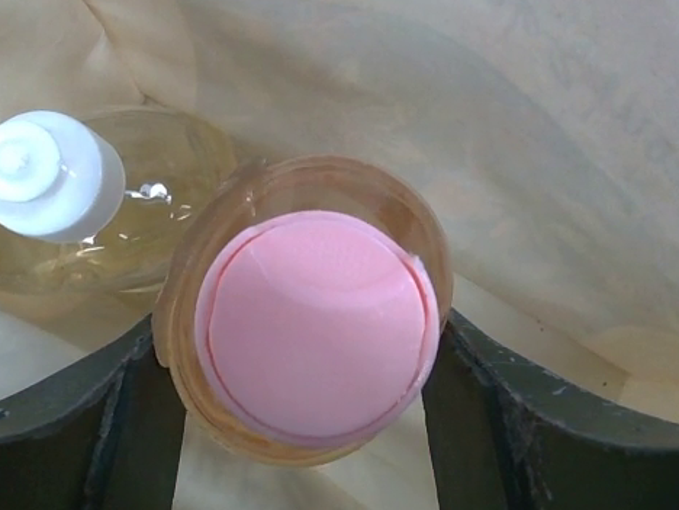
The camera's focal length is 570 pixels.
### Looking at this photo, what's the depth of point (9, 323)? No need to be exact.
about 15 centimeters

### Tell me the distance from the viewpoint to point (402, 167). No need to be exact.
about 23 centimeters

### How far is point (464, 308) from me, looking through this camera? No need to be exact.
about 30 centimeters

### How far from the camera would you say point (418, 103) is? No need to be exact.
about 19 centimeters

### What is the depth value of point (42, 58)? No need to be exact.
about 19 centimeters

